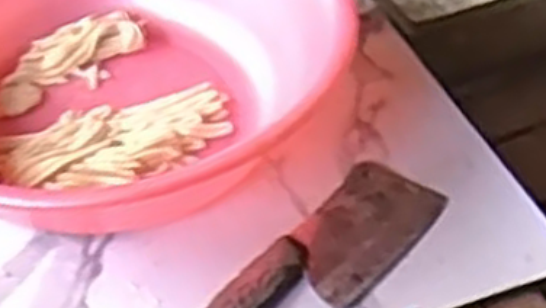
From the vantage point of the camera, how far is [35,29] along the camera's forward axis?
1.01 meters

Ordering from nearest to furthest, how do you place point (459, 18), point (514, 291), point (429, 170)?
point (514, 291), point (429, 170), point (459, 18)

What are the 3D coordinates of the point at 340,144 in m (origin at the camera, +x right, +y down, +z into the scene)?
(0.059, -0.008, 0.938)

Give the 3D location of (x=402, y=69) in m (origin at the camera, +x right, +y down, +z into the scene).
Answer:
(0.123, -0.081, 1.026)

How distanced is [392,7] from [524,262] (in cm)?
66.4

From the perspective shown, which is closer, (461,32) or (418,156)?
(418,156)

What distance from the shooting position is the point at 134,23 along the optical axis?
1.02m

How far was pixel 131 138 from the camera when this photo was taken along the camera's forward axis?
906 mm

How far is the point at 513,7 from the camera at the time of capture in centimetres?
147.1

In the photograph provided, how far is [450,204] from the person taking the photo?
34.87 inches

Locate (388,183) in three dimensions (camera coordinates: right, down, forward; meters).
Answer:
(0.097, 0.025, 0.901)

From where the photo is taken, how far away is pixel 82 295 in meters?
0.81

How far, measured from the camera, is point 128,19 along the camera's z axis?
1.02 meters

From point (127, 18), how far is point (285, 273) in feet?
1.10

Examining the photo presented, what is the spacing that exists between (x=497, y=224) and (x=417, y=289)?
9.5 centimetres

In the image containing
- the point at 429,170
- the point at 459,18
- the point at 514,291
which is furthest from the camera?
the point at 459,18

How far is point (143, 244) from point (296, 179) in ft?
0.48

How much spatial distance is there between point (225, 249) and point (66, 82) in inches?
9.95

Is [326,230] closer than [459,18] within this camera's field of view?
Yes

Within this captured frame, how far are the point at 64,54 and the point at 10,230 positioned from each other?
8.18 inches

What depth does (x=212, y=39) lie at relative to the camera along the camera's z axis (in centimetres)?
102.6

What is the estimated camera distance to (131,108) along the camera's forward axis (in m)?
0.95
